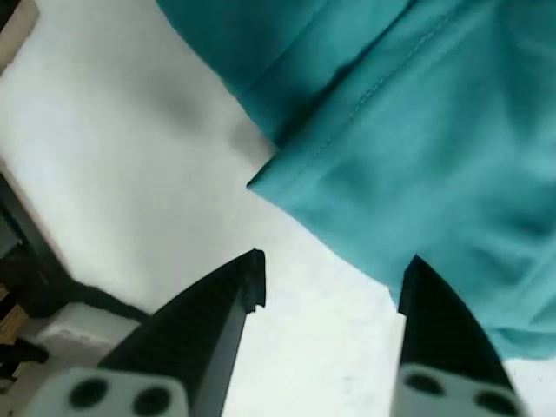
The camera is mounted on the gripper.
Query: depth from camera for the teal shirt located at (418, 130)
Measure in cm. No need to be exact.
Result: 14 centimetres or so.
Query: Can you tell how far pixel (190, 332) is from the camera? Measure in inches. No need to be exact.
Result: 4 inches or so.
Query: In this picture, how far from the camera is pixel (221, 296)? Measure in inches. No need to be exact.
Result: Pixel (221, 296) sits about 4 inches away.
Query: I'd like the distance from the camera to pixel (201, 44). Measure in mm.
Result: 128 millimetres.
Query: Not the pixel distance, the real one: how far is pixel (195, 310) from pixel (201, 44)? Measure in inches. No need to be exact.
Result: Approximately 3 inches.
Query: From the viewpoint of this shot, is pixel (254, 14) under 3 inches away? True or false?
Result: false
